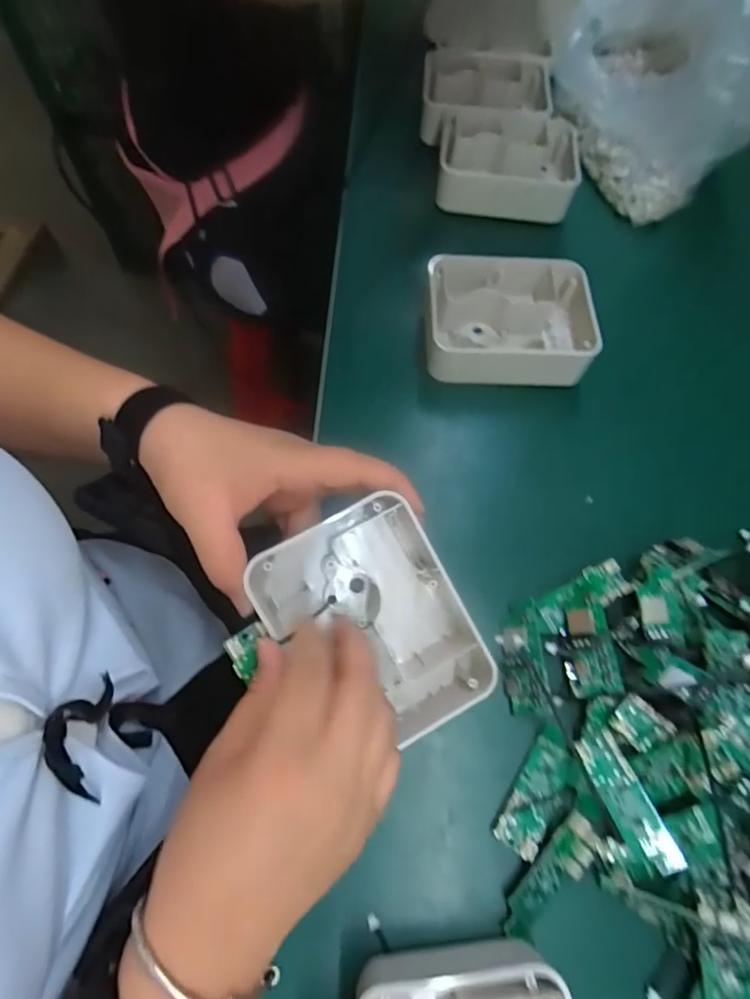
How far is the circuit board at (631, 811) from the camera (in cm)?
29.1
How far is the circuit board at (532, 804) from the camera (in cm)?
30.1
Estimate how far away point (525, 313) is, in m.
0.405
